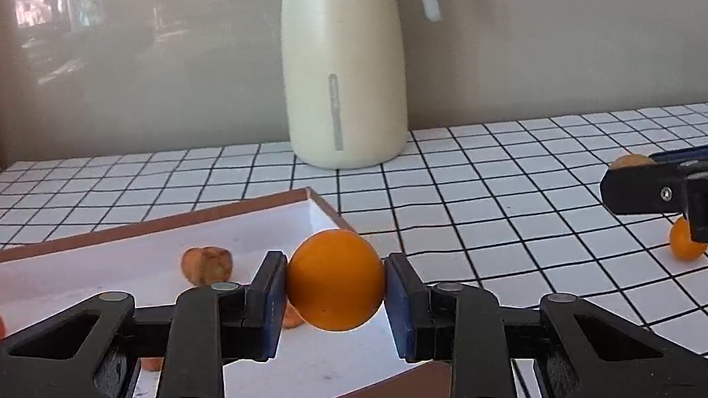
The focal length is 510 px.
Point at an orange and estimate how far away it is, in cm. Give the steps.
Position in the image: (335, 285)
Endpoints: (335, 230), (335, 330)
Size in pixels = 330 - 230 = 100 px
Real size: about 2.9 cm
Depth = focal length * real size / size in pixels = 510 * 2.9 / 100 = 14.8 cm
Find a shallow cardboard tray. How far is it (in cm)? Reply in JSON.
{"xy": [33, 282], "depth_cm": 33.0}
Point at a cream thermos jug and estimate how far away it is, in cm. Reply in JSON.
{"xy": [342, 52], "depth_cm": 49.9}
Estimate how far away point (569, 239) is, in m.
0.371
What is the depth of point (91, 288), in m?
0.349
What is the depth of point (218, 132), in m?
0.673
